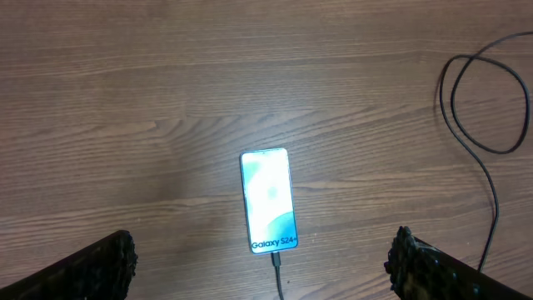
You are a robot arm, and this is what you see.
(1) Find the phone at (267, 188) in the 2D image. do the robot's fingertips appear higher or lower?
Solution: Lower
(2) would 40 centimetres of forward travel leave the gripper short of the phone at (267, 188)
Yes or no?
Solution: No
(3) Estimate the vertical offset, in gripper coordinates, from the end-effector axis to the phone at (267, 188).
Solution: Down: 17.0 centimetres
